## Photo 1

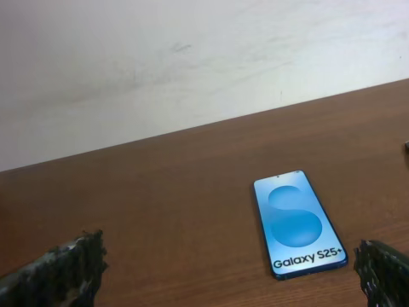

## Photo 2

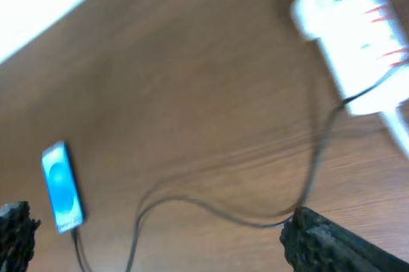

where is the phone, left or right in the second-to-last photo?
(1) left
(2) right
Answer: (2) right
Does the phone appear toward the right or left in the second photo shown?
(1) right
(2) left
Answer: (2) left
